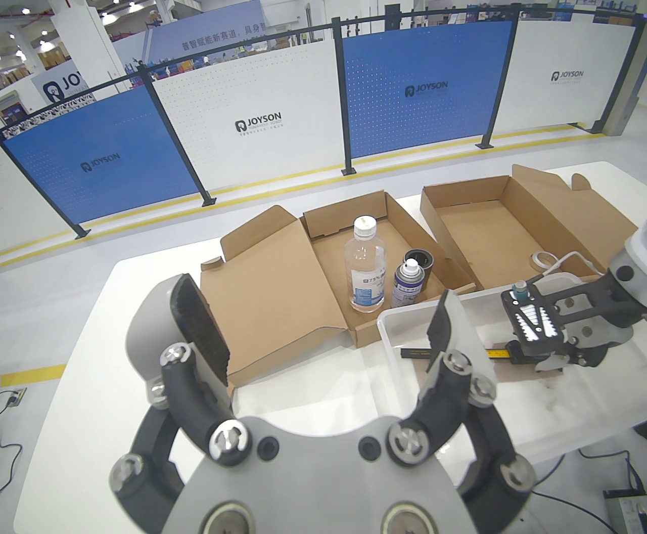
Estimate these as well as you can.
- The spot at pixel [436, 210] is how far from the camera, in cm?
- 60.3 cm
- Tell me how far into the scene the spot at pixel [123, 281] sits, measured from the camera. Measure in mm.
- 608 mm
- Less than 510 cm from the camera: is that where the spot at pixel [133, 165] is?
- yes
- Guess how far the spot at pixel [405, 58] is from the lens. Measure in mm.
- 1858 mm
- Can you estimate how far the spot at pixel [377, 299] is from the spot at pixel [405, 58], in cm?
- 239.4 cm
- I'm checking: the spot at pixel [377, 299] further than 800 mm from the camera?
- no
